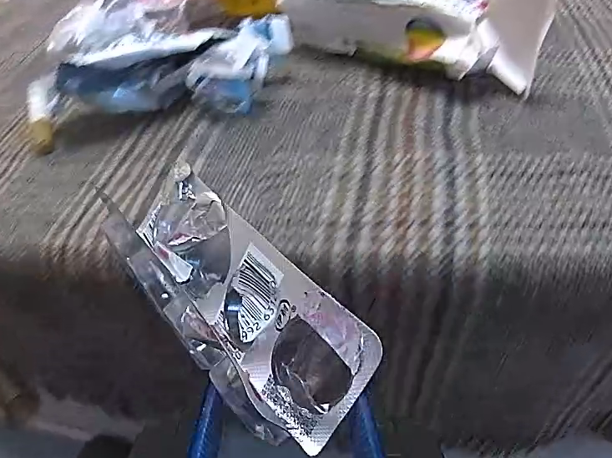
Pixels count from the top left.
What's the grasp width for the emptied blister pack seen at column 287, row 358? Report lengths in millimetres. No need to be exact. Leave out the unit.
32
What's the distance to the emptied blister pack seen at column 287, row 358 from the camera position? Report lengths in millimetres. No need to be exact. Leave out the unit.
110
